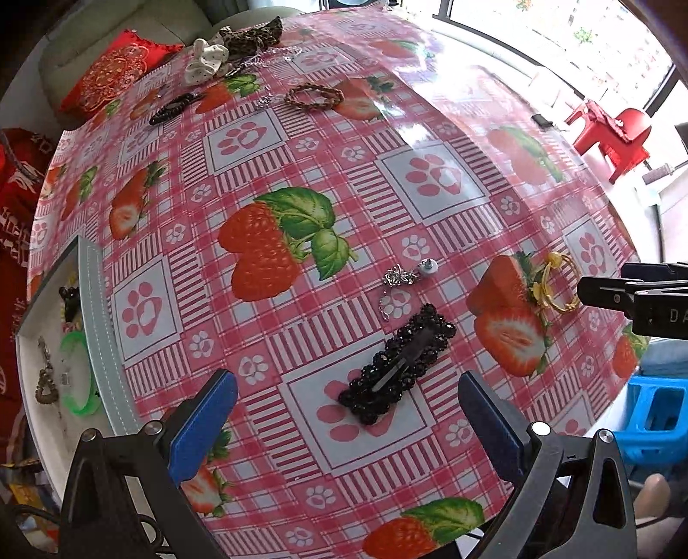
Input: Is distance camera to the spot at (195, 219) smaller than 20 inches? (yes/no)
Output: Yes.
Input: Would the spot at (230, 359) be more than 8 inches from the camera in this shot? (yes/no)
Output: No.
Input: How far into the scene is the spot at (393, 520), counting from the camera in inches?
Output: 4.6 inches.
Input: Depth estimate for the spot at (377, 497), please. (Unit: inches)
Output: 4.9 inches.
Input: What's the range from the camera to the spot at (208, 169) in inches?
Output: 8.0 inches.
